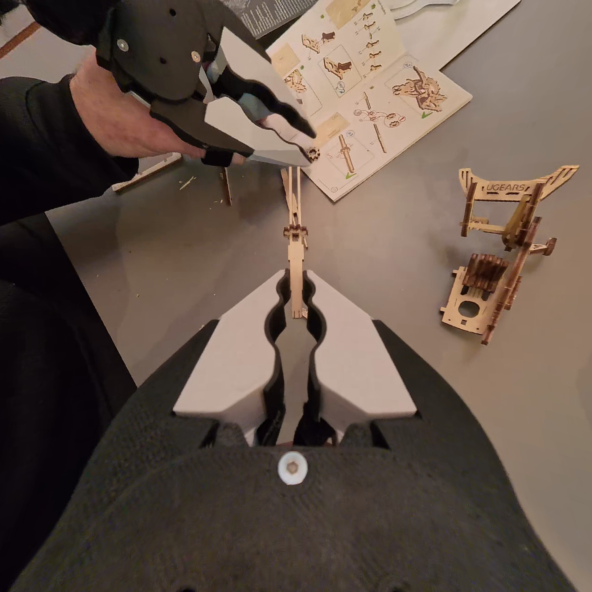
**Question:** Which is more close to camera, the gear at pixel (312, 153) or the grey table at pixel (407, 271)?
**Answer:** grey table

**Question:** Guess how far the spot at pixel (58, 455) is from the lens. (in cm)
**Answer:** 18.9

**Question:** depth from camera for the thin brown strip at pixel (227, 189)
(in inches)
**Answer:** 10.2

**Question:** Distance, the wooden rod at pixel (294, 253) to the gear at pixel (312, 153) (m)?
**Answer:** 0.169

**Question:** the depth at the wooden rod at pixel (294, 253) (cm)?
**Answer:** 13.8

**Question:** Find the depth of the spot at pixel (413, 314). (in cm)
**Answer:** 19.8

